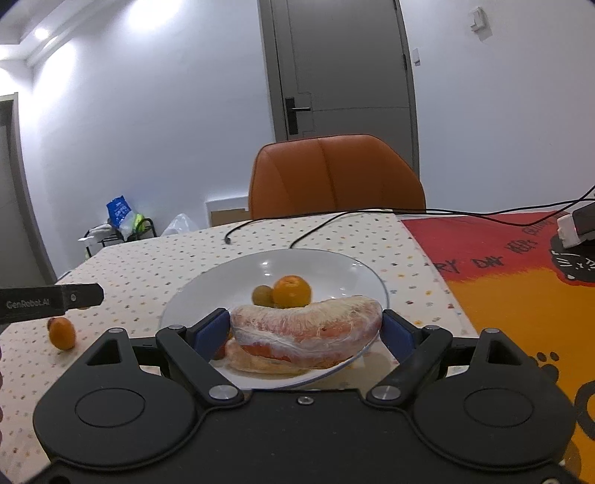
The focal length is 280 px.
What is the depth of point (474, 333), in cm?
20.4
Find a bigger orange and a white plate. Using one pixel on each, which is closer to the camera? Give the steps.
Bigger orange: pixel (292, 291), depth ≈ 25.8 cm
White plate: pixel (333, 274), depth ≈ 29.3 cm
Depths: 25.8 < 29.3
Closer to the camera: bigger orange
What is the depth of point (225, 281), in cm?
30.2
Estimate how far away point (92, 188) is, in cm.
172.4
